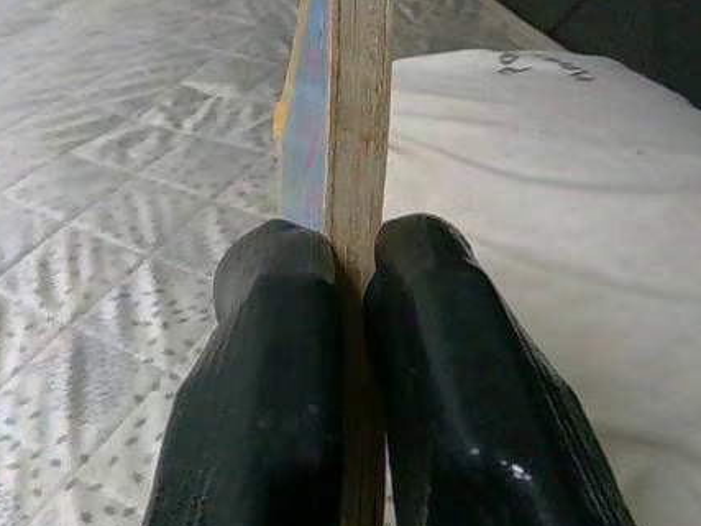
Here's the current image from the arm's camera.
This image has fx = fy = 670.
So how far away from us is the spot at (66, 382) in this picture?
48.2 cm.
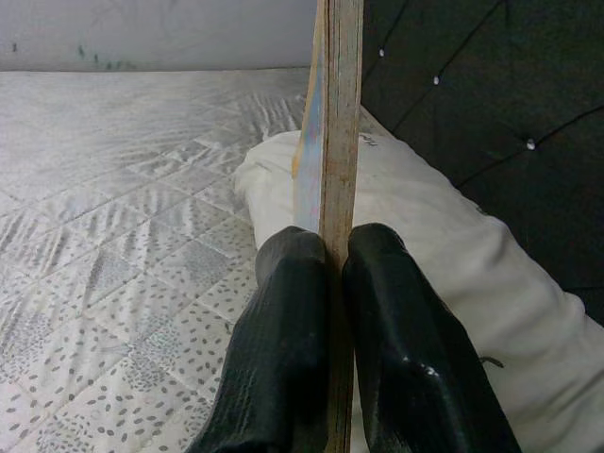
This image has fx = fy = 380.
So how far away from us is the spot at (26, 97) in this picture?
104.7 cm.
